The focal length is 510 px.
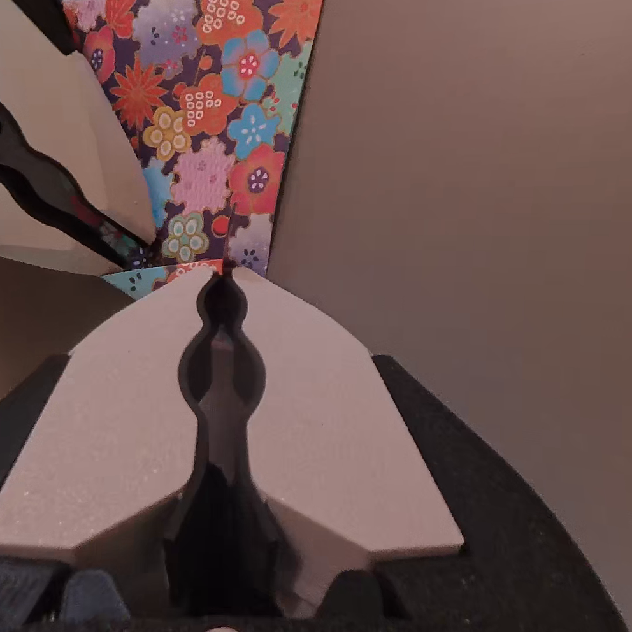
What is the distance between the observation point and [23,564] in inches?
2.27

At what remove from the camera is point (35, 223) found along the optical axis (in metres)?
0.14

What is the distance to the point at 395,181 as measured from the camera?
129 mm

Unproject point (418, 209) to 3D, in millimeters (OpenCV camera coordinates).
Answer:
(22, -26, 127)

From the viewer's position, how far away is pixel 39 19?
119 millimetres

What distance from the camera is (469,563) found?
6.8 centimetres

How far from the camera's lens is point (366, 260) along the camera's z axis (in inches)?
5.22

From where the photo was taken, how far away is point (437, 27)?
0.12 metres

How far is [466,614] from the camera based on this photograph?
2.45 inches

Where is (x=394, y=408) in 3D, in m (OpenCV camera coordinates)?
(0.012, 0.015, 0.089)

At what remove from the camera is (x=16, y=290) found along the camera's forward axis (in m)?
0.19
